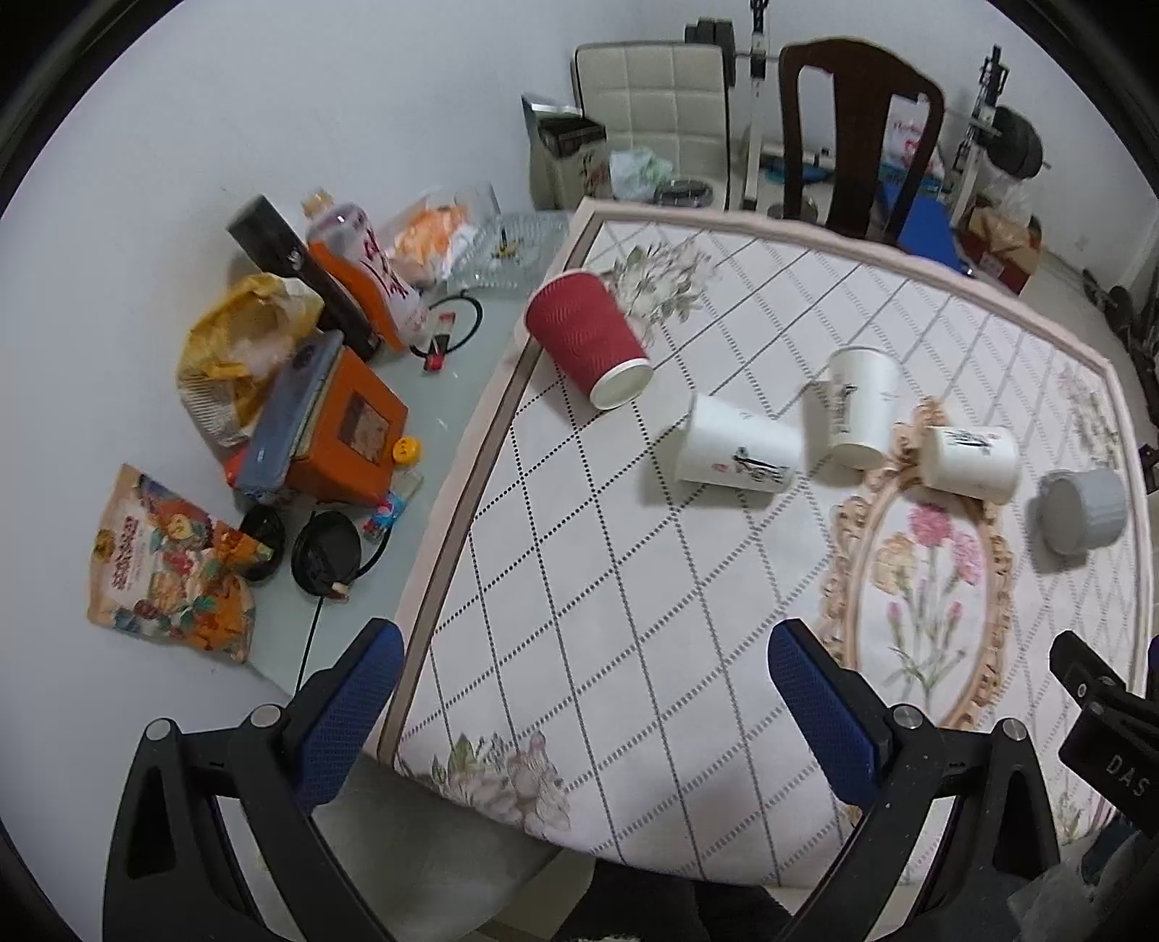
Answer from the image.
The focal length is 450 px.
**Is the strip of image to the left of the orange box near [348, 435] wider than the strip to its right?**
no

**From this camera angle, which side of the white printed cup near [739, 451] should you search to find the bottle near [370, 269]: right or left?**
left

**Does dragging the bottle near [370, 269] rightward take it away from the middle of the image?**
no

